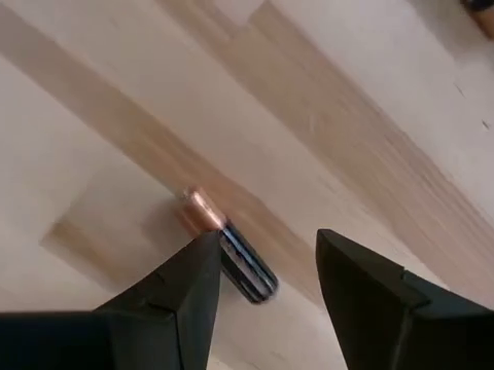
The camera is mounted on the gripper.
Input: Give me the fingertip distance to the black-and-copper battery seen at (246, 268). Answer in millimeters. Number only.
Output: 16
